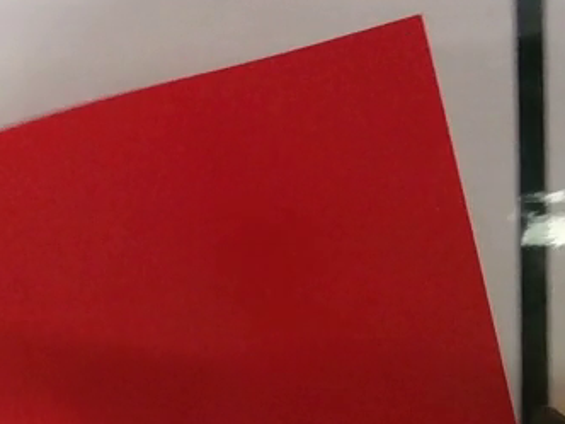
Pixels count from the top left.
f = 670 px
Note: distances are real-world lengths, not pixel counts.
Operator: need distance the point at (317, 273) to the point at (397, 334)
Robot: roughly 1.4 cm
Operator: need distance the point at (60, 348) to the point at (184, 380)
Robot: roughly 2.2 cm
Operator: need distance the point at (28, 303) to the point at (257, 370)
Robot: roughly 4.0 cm
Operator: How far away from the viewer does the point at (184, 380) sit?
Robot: roughly 10.6 cm
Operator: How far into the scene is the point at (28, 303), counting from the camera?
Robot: roughly 10.9 cm
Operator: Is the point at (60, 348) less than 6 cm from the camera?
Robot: no
